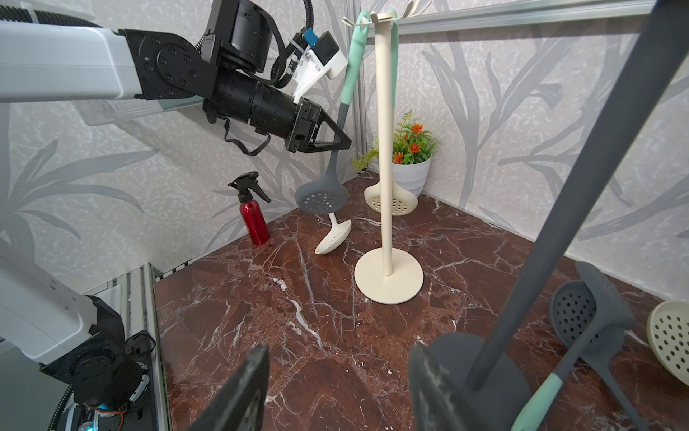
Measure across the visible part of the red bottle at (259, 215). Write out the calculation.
Actual size ~ 17.3 cm
Edges: (242, 175), (269, 238)
Apparent size = sqrt((269 - 242)**2 + (238 - 175)**2) = 69 px
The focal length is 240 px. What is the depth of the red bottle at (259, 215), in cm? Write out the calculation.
Distance = focal length * actual size / apparent size = 240 * 17.3 / 69 = 60.2 cm
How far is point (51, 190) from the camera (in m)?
0.476
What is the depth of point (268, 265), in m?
0.573
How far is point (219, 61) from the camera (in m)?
0.296
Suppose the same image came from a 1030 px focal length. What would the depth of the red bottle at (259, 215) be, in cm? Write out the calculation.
Distance = focal length * actual size / apparent size = 1030 * 17.3 / 69 = 258.2 cm
